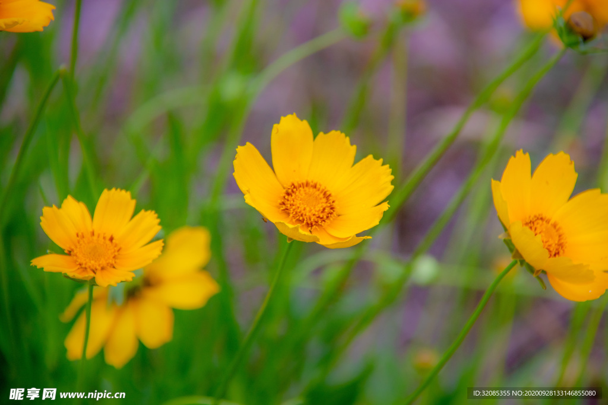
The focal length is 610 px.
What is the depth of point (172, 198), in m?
0.238
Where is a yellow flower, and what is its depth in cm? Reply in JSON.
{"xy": [314, 184], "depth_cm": 17.7}
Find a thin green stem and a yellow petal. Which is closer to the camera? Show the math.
Thin green stem: at (442, 217), depth ~ 23.1 cm
Yellow petal: at (184, 291), depth ~ 20.0 cm
Compare the depths: 20.0 < 23.1
Answer: yellow petal
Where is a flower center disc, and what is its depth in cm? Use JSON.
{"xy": [308, 204], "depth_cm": 17.3}
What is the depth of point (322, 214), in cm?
17.4
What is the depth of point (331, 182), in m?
0.178
